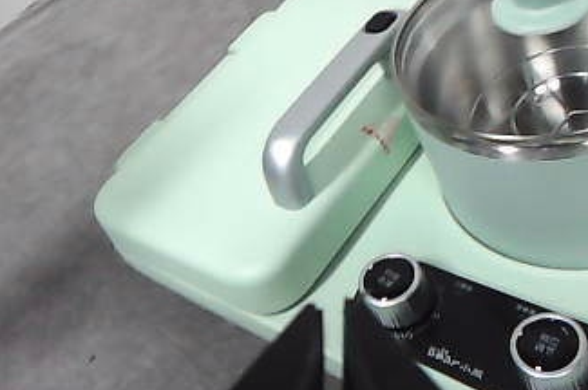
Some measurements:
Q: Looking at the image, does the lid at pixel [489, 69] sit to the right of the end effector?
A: Yep
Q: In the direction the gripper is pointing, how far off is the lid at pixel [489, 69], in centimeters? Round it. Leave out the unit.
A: 30
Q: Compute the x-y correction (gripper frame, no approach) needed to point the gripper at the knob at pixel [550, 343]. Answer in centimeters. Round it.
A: right: 9, then down: 14
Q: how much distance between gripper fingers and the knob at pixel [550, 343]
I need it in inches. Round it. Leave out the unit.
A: 10
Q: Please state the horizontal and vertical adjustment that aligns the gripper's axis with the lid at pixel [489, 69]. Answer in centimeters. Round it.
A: right: 8, then down: 5
